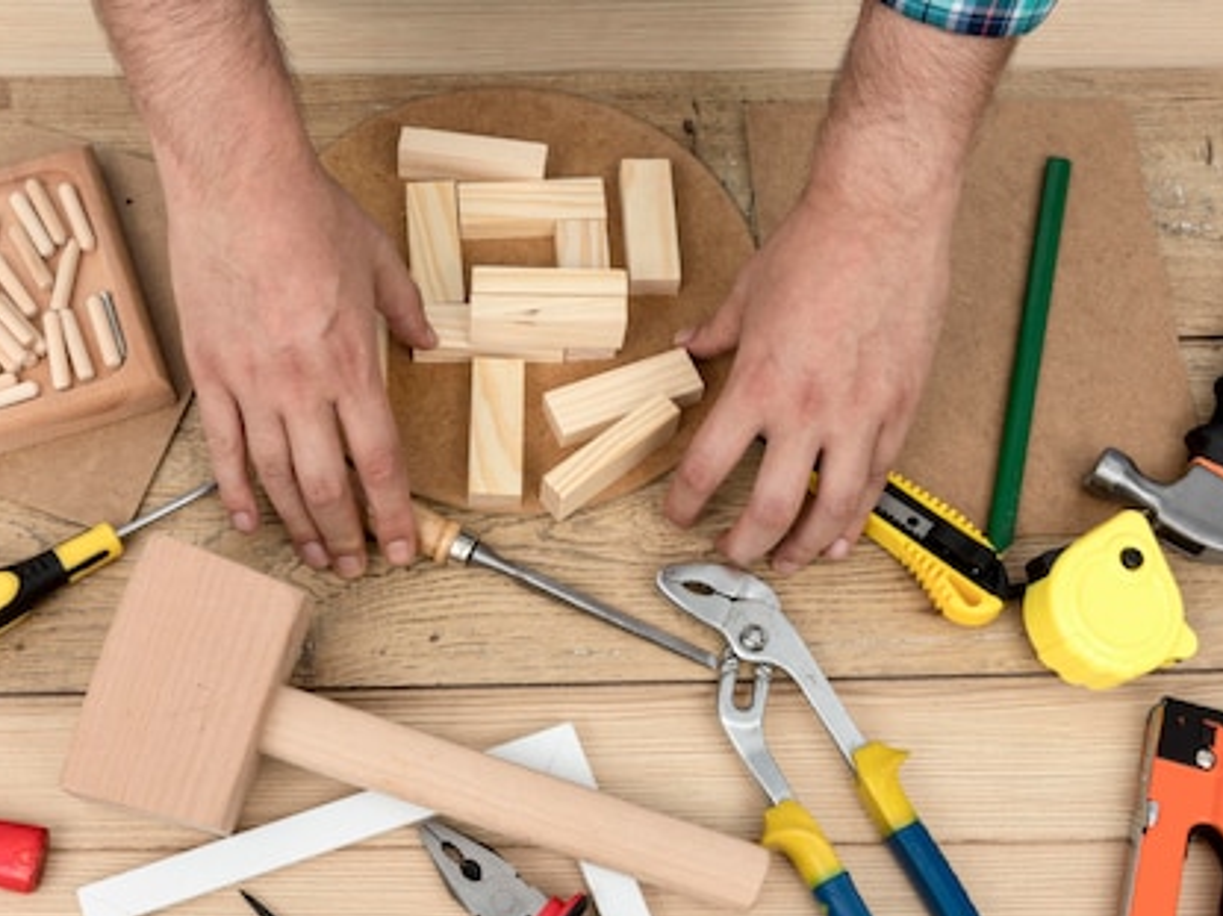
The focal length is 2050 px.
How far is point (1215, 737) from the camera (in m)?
0.892
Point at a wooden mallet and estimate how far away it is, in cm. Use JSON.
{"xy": [246, 708], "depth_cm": 85.3}
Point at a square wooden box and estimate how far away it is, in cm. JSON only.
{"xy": [27, 416], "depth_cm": 94.8}
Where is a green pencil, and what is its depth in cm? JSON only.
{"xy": [1027, 357], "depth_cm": 96.8}
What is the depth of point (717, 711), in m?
0.912
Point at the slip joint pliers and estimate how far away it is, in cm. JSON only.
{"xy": [876, 793], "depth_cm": 88.1}
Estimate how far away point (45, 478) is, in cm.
95.7
